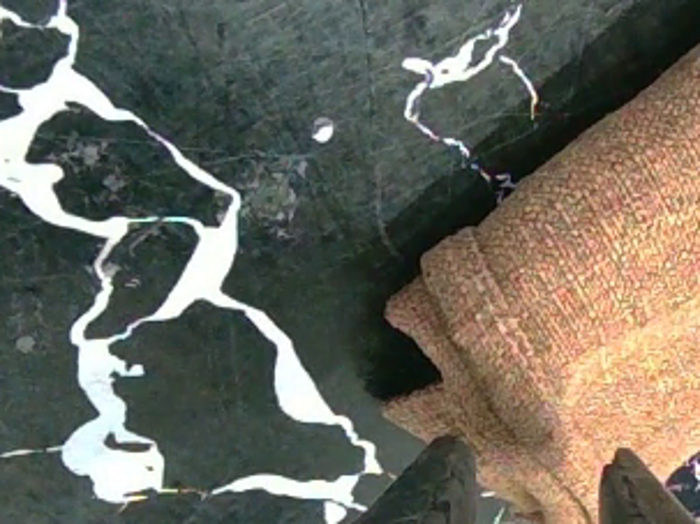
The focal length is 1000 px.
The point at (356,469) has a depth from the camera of 7.2 inches.
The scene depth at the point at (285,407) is 6.4 inches.
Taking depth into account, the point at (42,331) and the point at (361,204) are 1.7 inches apart.
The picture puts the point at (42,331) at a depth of 5.2 inches.
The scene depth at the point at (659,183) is 5.4 inches.
